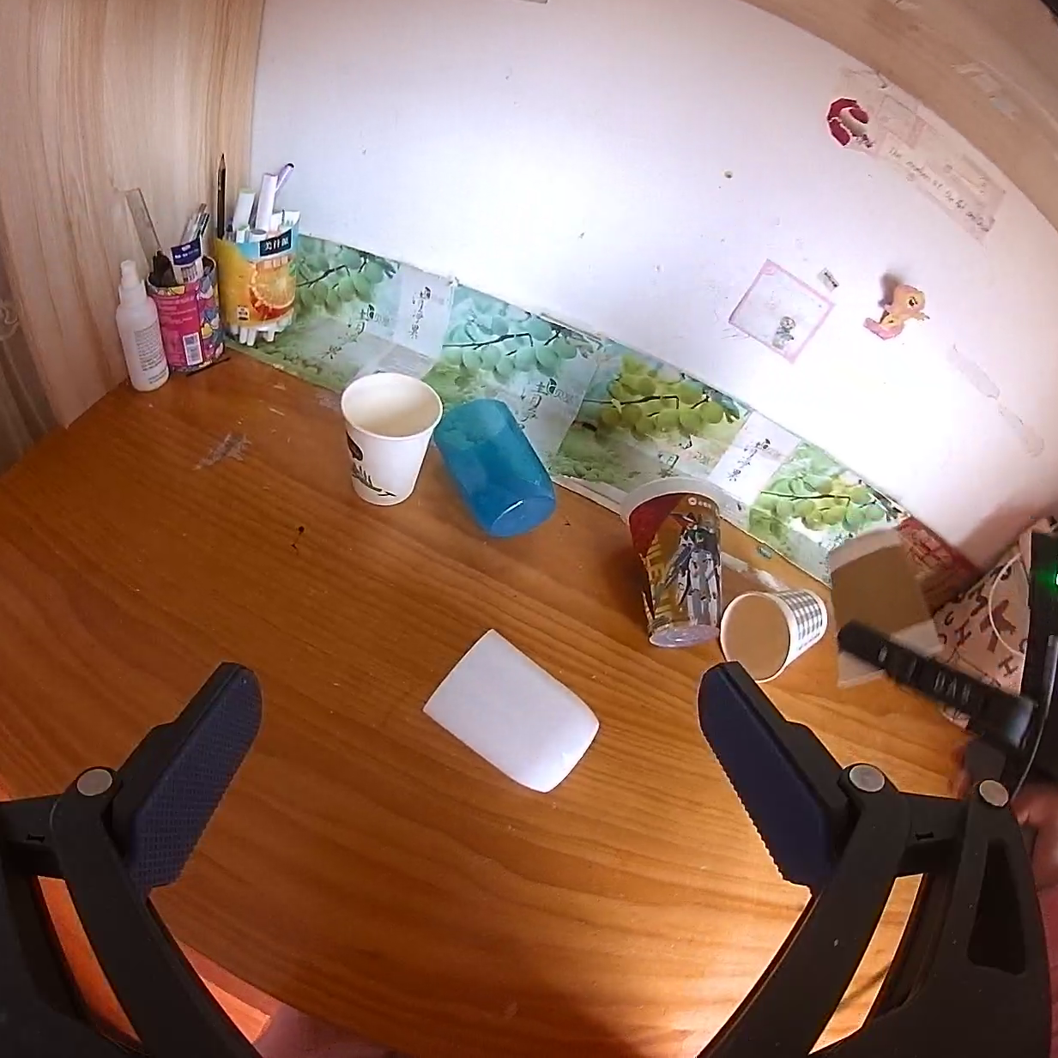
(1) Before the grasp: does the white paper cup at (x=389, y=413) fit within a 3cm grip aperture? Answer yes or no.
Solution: no
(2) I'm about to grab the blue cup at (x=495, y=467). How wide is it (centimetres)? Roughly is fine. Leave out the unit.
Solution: 6
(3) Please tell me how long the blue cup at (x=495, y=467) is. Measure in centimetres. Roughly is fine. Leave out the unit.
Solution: 11
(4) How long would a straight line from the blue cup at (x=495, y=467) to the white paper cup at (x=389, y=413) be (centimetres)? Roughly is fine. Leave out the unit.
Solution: 9
